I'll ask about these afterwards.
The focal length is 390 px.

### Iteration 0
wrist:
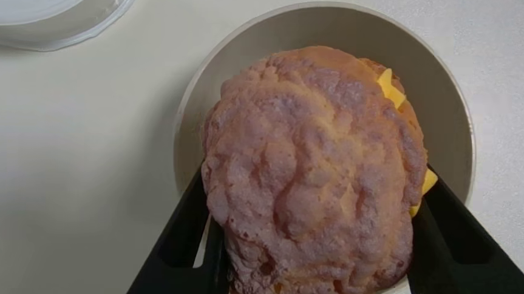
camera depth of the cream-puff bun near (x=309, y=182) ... 7.6 centimeters
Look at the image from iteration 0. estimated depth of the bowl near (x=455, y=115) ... 17.2 centimeters

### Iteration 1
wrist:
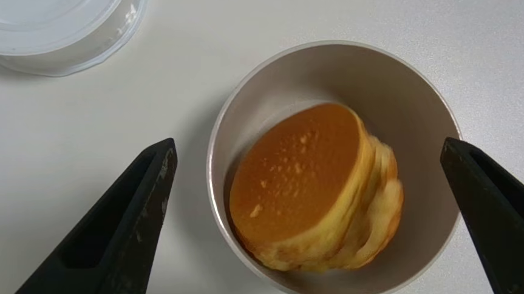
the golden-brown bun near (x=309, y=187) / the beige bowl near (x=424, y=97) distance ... 7.9 centimeters
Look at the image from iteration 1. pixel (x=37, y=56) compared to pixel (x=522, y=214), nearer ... Pixel (x=522, y=214)
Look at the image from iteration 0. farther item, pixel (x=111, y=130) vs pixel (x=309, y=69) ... Pixel (x=111, y=130)
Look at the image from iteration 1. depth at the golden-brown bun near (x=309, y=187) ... 17.4 centimeters
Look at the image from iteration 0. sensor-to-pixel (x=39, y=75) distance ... 20.8 centimeters
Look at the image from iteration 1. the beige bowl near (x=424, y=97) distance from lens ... 19.7 centimeters
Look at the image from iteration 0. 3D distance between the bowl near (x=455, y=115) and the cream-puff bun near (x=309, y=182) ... 12.4 centimeters
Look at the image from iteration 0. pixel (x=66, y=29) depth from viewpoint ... 19.5 centimeters
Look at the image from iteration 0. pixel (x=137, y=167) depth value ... 20.7 centimeters
